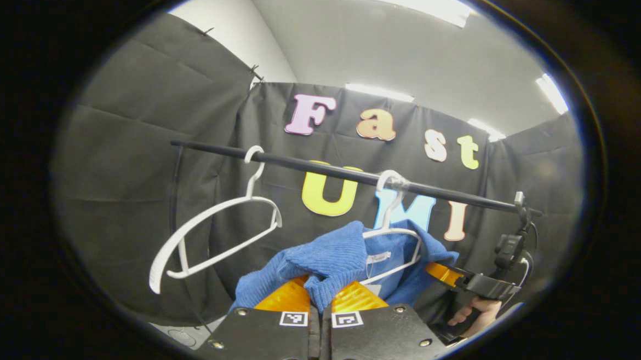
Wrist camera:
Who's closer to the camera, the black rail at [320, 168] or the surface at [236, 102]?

The black rail at [320, 168]

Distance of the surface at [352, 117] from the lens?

99 centimeters

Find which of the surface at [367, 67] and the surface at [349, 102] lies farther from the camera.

The surface at [367, 67]

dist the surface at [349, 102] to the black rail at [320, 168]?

94 centimeters

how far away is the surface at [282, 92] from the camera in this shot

105 centimeters

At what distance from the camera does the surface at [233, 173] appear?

95 centimeters

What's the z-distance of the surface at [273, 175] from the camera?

95 centimeters

